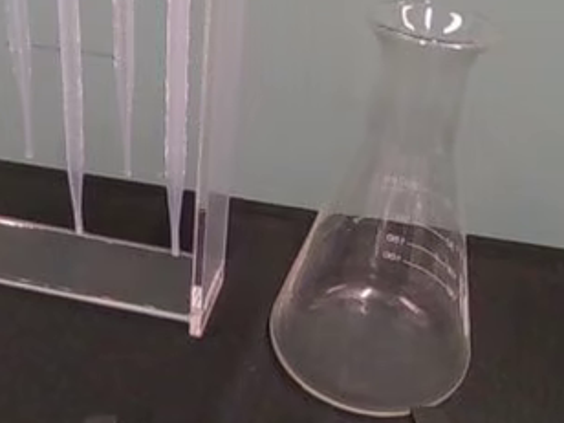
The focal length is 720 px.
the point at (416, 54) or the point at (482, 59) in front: The point at (416, 54)
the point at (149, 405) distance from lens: 28.6 centimeters
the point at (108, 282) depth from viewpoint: 33.7 centimeters
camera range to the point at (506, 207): 67.5 centimeters
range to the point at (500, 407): 30.6 centimeters
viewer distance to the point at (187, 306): 33.3 centimeters
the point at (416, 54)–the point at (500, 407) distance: 15.6 centimeters
